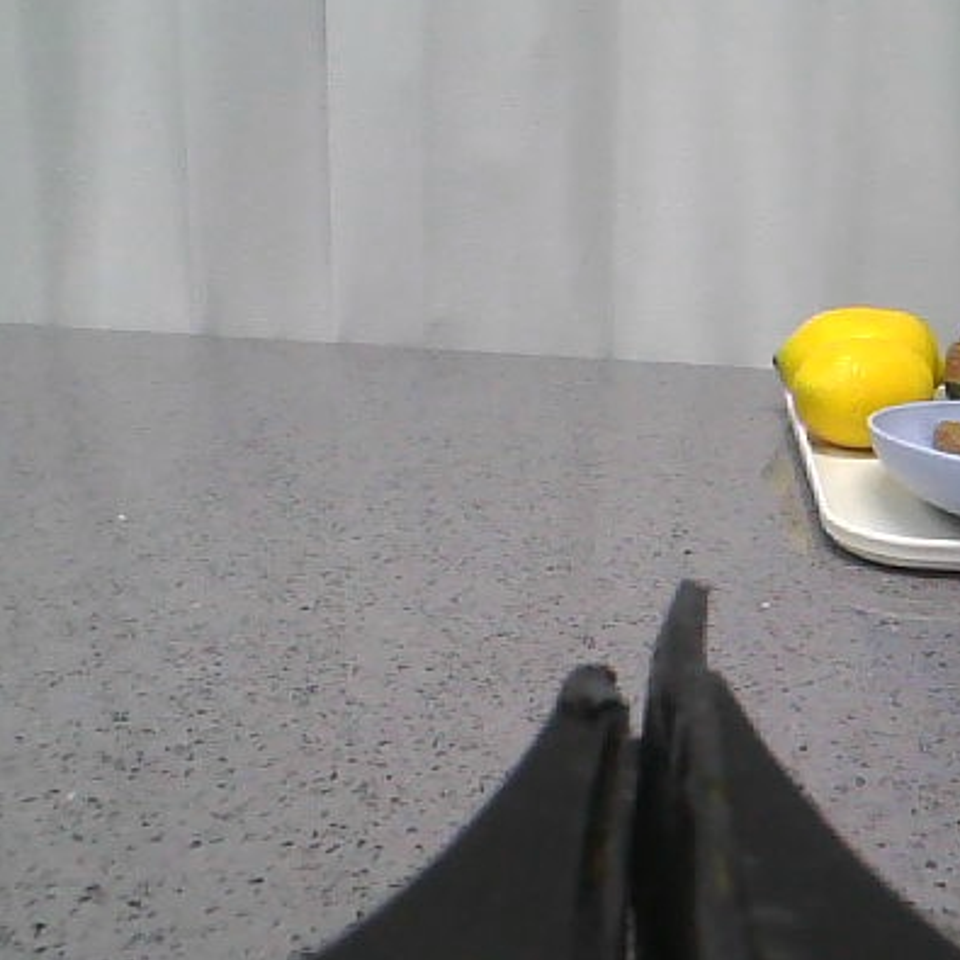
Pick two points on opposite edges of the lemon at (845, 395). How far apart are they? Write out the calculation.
Actual size ~ 6.5 cm
Opposite edges: (807, 426), (907, 345)
Size in pixels = sqrt((907 - 807)**2 + (426 - 345)**2) = 129 px
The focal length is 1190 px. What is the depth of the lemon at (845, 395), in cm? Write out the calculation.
Depth = focal length * actual size / size in pixels = 1190 * 6.5 / 129 = 60.0 cm
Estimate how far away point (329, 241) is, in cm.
76.9
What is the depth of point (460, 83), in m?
0.73
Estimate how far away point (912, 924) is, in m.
0.07
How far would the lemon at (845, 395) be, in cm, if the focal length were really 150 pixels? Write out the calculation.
Depth = focal length * actual size / size in pixels = 150 * 6.5 / 129 = 7.6 cm
